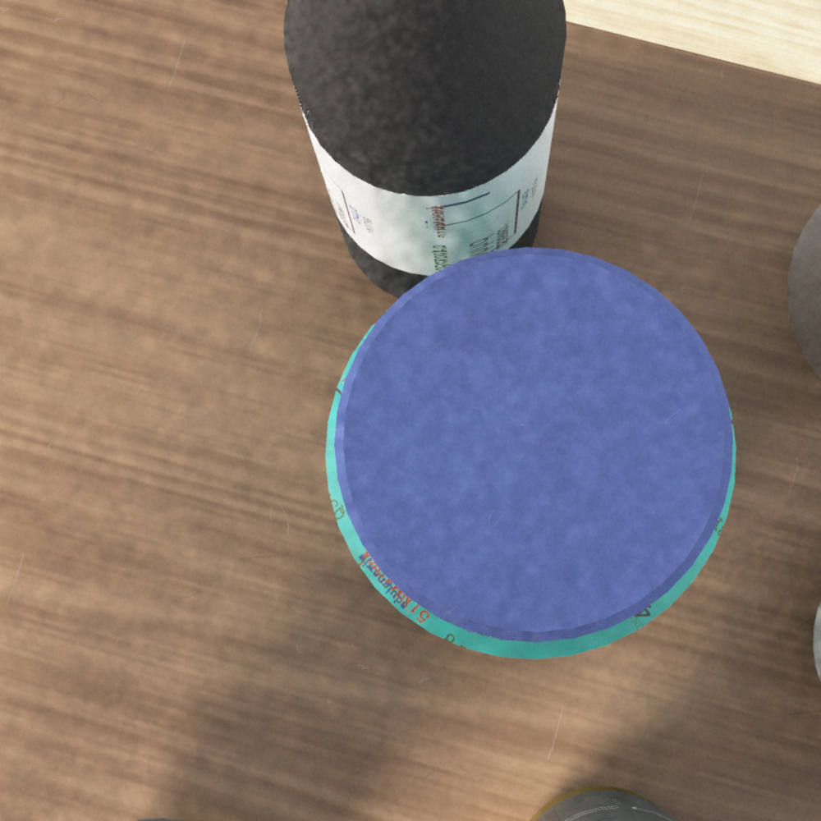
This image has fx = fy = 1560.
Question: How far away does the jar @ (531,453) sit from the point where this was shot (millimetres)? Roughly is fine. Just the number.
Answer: 312

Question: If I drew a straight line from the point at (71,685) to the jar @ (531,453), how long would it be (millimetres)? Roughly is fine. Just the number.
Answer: 197

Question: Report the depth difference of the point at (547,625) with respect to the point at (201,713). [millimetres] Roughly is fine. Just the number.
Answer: -139

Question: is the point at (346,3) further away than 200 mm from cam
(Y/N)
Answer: Y

